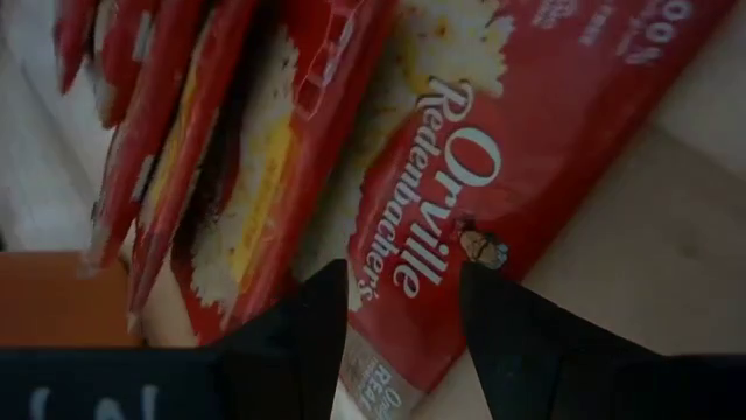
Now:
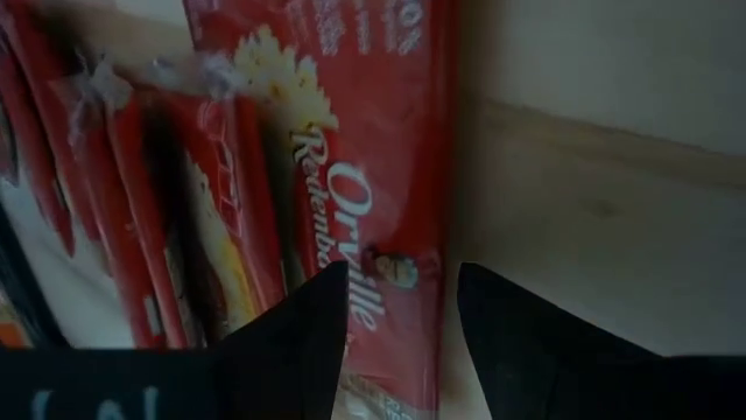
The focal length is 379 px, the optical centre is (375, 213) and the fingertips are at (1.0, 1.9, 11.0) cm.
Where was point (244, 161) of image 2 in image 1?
[361, 50]
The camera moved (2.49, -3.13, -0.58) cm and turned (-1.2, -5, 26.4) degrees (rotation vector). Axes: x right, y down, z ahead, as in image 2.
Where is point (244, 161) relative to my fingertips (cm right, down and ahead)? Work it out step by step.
In image 1: (361, 50)
Lens distortion: small
With the camera's turn undone = (361, 50) rotated by (1.2, 5, -26.4) degrees = (320, 58)
Disparity in y = 58 - 161 = -103 px
Pixels from centre = 58 - 213 = -155 px
Depth = (focal length · move down - pixels from centre · move ahead) / disparity = (379 · (-3.13) - (-155) · (-0.58)) / (-103) = (-1186.27 - 89.9) / (-103) = -1276.17 / (-103) = 12.4 cm
Right of the camera = (x - centre x) · depth / focal length = (244 - 375) · 12.4 / 379 = -4.3 cm
Down from the camera = (y - centre y) · depth / focal length = (161 - 213) · 12.4 / 379 = -1.7 cm
Offset = (right, down, depth) - fingertips = (-4.3, -1.7, 12.4) - (1.0, 1.9, 11.0) = (-5.3, -3.6, 1.4) cm
Would closing now pinch that exact spot? no
